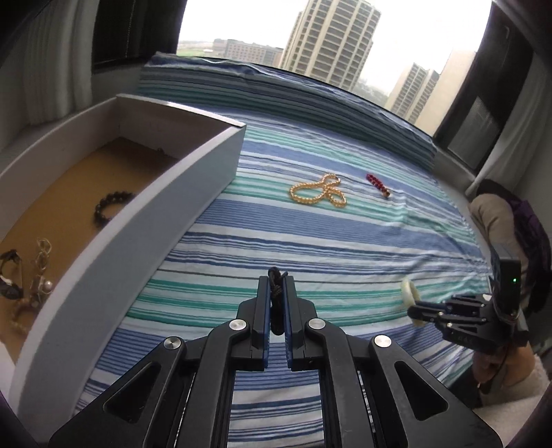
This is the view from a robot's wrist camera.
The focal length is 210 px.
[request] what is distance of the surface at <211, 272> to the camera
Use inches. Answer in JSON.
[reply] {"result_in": 9.1}
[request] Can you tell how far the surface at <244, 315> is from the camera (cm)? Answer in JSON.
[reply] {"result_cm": 8.1}
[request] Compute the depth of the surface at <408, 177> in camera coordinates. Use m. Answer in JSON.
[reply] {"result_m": 0.605}
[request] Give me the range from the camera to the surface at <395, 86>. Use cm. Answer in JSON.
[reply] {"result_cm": 65.7}
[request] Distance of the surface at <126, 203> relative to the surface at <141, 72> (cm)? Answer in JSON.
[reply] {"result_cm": 52.8}
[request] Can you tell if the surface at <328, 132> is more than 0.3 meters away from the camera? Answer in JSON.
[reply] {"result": true}
